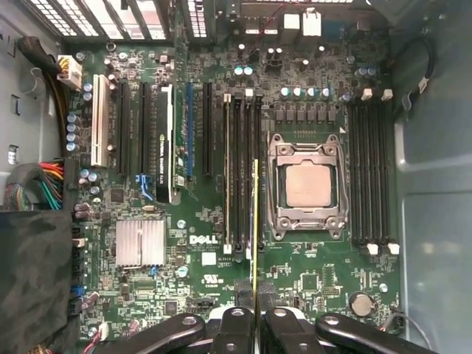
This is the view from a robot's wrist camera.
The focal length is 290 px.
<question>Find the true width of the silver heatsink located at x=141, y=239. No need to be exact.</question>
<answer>5 centimeters</answer>
